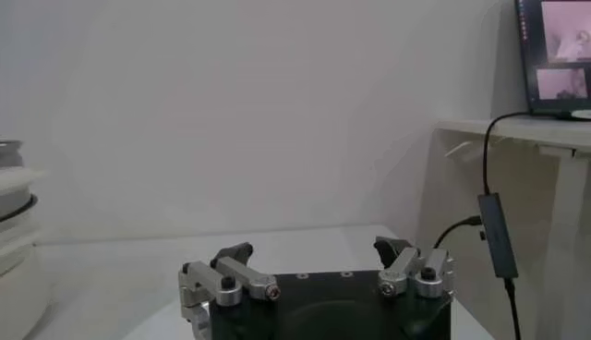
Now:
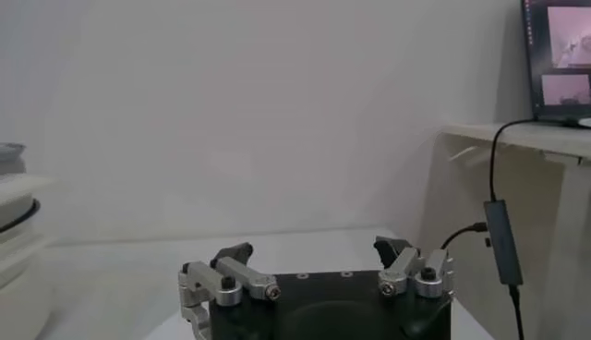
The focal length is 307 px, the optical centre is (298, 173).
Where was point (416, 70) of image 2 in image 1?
[410, 67]
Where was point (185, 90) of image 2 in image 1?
[182, 88]
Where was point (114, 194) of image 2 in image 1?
[113, 191]
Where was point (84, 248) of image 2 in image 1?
[84, 245]
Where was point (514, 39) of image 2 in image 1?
[509, 35]
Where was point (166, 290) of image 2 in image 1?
[162, 284]
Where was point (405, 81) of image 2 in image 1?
[400, 78]
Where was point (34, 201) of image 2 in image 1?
[32, 196]
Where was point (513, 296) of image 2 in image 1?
[509, 289]
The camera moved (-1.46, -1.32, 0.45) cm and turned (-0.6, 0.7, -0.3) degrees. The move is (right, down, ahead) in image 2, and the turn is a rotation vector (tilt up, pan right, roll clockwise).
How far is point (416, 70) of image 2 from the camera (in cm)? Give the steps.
Same point in image 1: (410, 67)
Lens distortion: small
Corrected for the turn = (410, 67) rotated by (0.6, -0.7, 0.3) degrees = (407, 64)
Disparity in x = 407 - 416 = -9 px, too small to triangulate
Depth ≈ 59.2 cm
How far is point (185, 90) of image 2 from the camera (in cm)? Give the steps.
Same point in image 1: (182, 88)
Lens distortion: small
Corrected for the turn = (182, 88) rotated by (0.6, -0.7, 0.3) degrees = (178, 83)
Disparity in x = 178 - 185 = -7 px, too small to triangulate
Depth ≈ 54.9 cm
